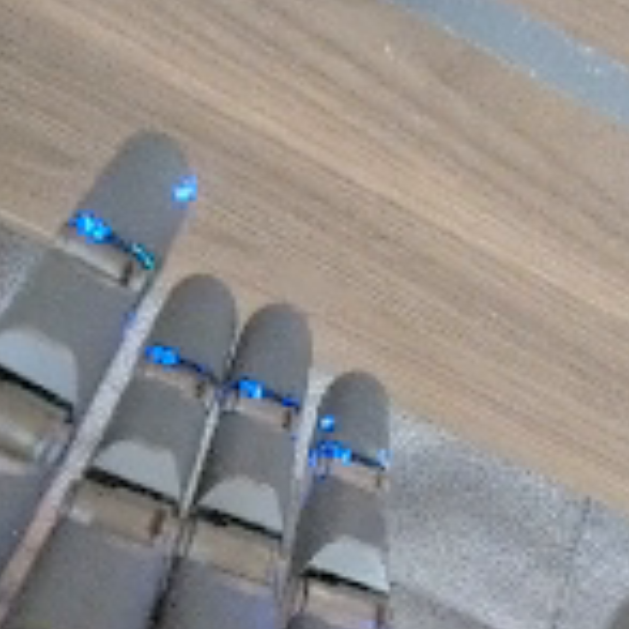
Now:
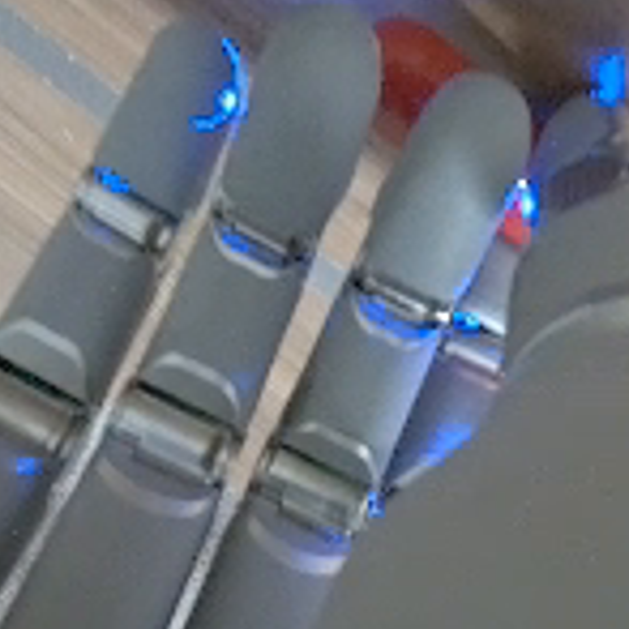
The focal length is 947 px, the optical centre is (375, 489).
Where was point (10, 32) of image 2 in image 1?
out of view
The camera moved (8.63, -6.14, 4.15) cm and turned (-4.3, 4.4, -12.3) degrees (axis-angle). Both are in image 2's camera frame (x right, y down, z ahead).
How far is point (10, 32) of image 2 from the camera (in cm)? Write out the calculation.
Same point in image 1: out of view, so can't triangulate
Depth by eye ≈ 20.8 cm
